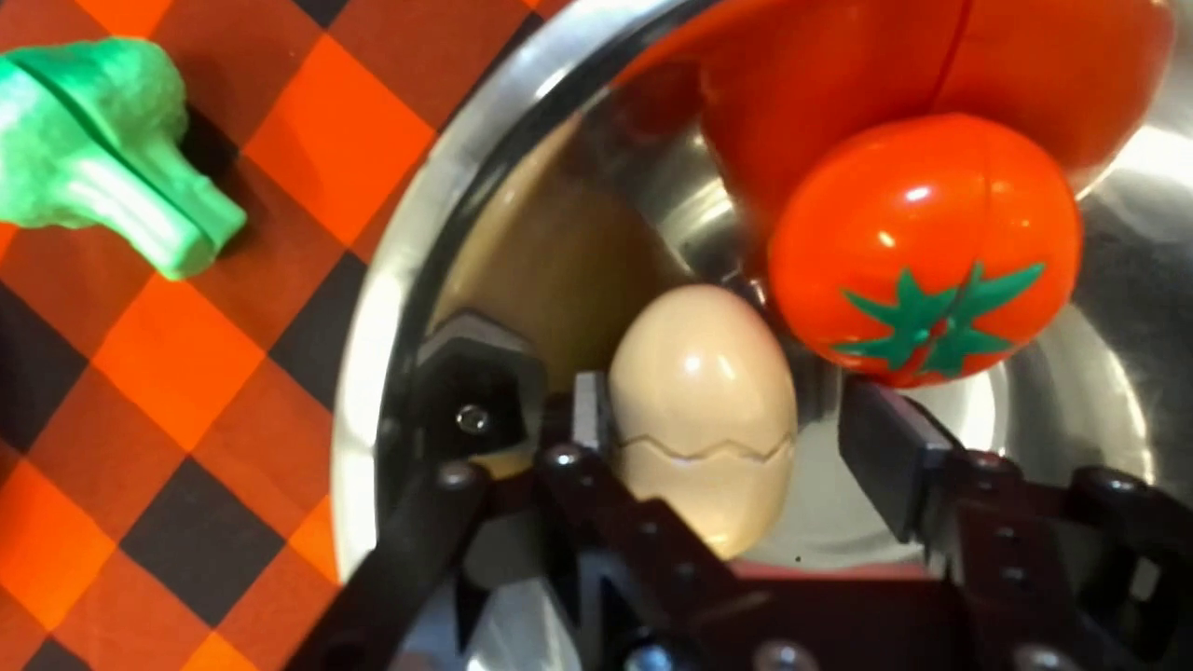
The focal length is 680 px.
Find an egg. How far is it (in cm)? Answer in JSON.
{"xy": [702, 392], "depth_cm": 13.7}
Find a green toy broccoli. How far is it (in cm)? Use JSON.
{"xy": [93, 94], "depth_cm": 14.7}
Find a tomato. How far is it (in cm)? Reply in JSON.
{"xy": [925, 240], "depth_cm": 12.2}
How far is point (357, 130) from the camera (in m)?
0.184
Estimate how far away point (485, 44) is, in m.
0.177
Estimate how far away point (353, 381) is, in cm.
11.0
